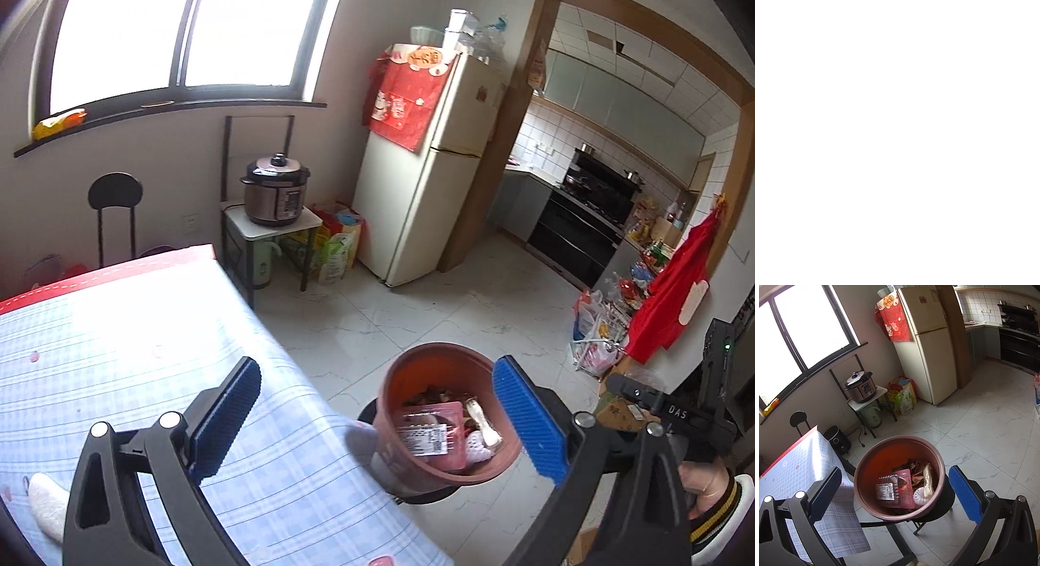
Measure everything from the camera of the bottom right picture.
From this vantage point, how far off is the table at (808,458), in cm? Approximately 45.9 cm
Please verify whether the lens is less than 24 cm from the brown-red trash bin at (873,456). Nope
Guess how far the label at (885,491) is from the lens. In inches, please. Approximately 14.4 in
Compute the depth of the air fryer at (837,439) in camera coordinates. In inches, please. Approximately 53.9 in
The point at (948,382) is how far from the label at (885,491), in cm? Approximately 149.5 cm
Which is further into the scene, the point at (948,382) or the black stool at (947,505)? The point at (948,382)
